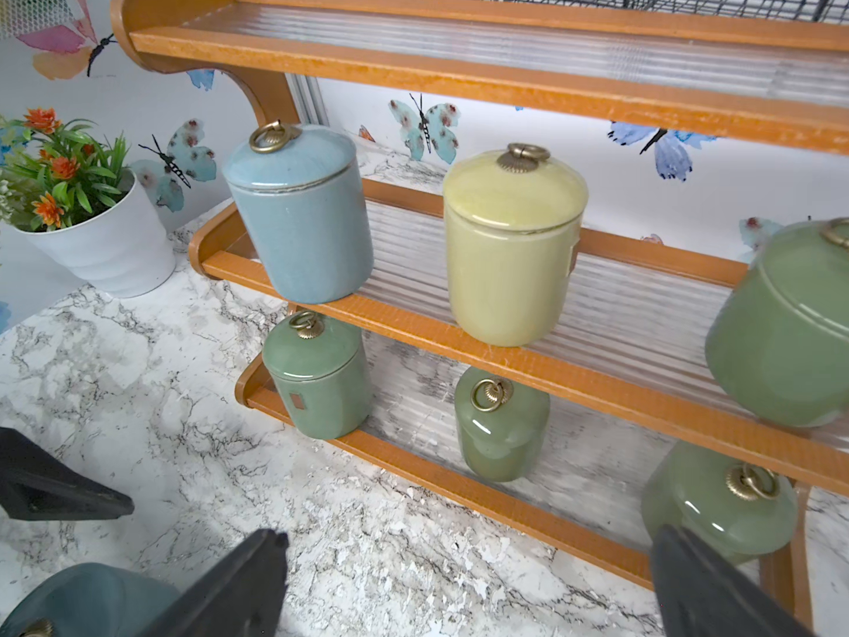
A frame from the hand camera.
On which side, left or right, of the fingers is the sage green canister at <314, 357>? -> left
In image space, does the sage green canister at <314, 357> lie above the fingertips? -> yes
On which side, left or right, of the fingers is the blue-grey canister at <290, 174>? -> left
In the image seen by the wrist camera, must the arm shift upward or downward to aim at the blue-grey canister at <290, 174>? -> up
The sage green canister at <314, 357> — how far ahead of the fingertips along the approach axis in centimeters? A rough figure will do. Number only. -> 20
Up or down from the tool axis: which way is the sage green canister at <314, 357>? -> down
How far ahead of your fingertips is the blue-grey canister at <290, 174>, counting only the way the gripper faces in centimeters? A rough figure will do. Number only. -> 17
